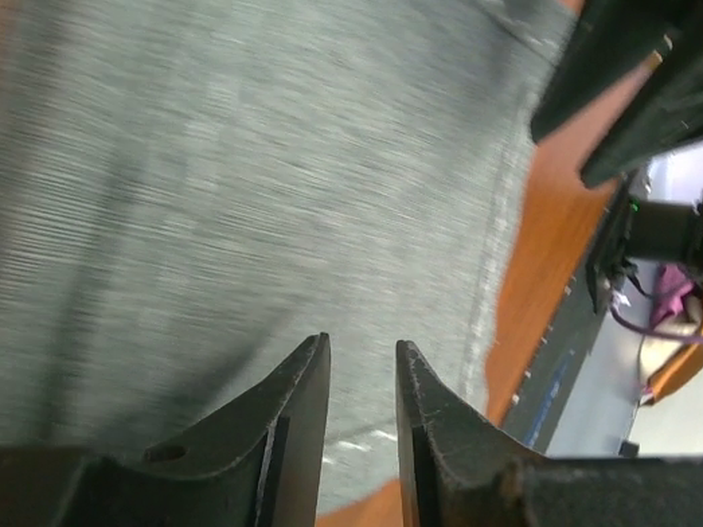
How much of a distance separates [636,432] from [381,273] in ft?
3.089

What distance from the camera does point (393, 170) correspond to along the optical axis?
0.639ft

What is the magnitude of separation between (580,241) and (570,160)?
87mm

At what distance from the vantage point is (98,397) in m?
0.122

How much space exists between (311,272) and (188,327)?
46mm

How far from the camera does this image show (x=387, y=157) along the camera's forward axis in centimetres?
19.1

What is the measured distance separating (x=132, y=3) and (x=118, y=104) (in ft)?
0.070

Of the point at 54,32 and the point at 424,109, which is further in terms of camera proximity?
the point at 424,109

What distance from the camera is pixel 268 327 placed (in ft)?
0.521

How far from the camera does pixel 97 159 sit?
0.373 feet

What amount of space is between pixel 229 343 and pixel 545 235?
27.6 centimetres

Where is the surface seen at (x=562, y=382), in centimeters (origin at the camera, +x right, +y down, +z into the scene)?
(18.4, 10.4, 44.4)

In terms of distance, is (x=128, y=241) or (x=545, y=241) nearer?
(x=128, y=241)

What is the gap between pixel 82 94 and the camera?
0.359ft

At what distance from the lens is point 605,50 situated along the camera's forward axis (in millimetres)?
184

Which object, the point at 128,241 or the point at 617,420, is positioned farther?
the point at 617,420

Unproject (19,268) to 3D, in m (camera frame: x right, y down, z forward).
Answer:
(-0.064, 0.001, 0.106)

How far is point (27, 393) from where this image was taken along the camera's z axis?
0.110m

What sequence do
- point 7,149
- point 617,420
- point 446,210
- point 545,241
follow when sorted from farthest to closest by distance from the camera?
point 617,420 → point 545,241 → point 446,210 → point 7,149

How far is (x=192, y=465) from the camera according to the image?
0.213 ft

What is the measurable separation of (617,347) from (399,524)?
1.632 feet

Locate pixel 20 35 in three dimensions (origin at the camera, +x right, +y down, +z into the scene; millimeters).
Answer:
(-61, -42, 100)

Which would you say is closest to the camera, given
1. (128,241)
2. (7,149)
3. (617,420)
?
(7,149)
